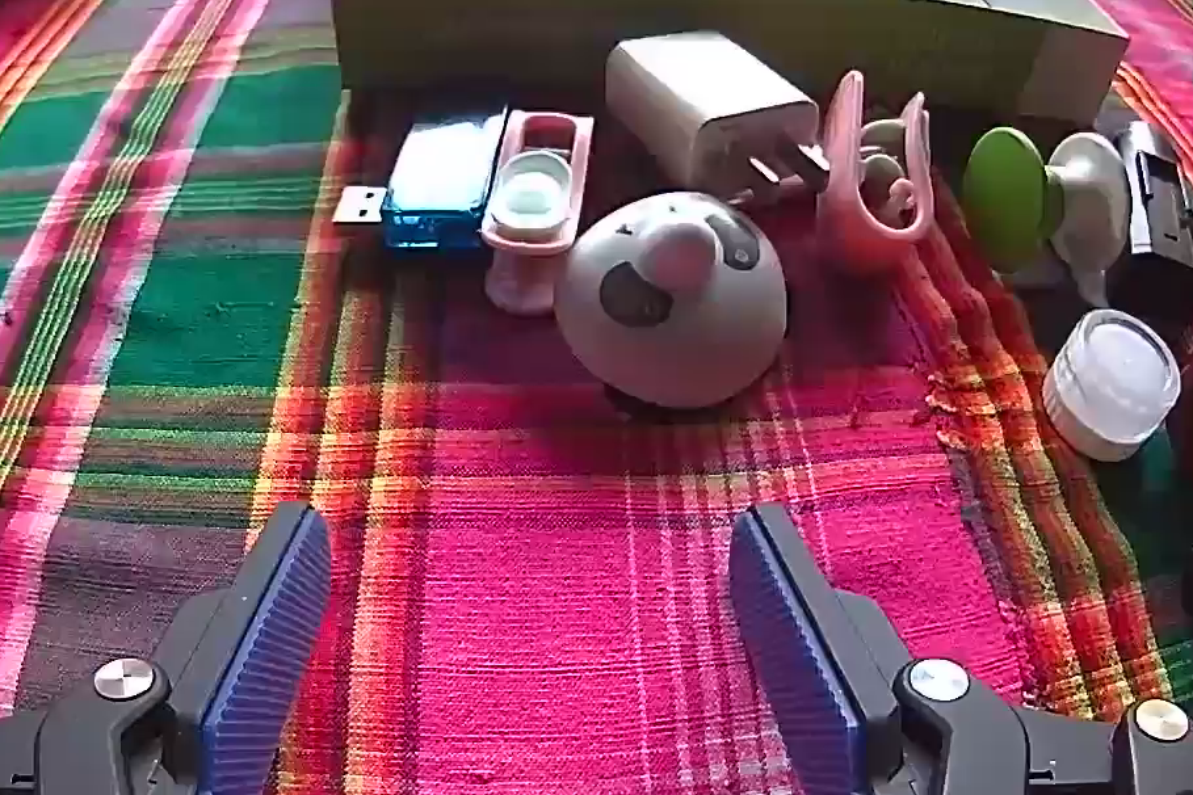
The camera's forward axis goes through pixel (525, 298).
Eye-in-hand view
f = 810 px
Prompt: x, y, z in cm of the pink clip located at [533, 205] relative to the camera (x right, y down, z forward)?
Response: 0.1, -2.0, 14.8

